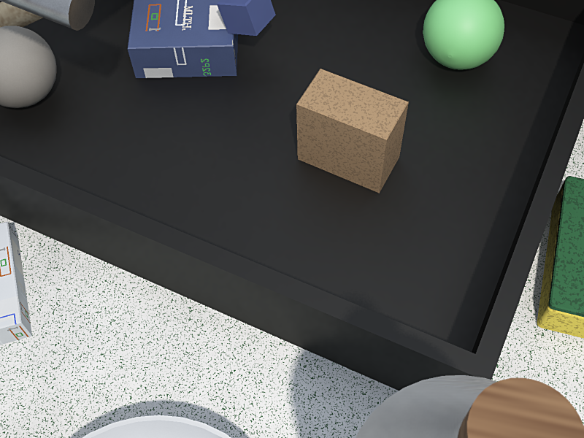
Q: What depth would a depth sensor at the camera report for the surface at column 388, row 421, in inches?
A: Close to 10.3 in.
Q: Checking: how far is the box at column 350, row 129 from my camera right now, in inches?
A: Depth: 21.8 in.
Q: How far back from the lens is the block at column 246, row 15, in inches?
A: The block at column 246, row 15 sits about 24.2 in away.
Q: Work out how far the ball at column 463, row 32 is from the camera's viewpoint. Answer in inches.
A: Around 24.2 in.
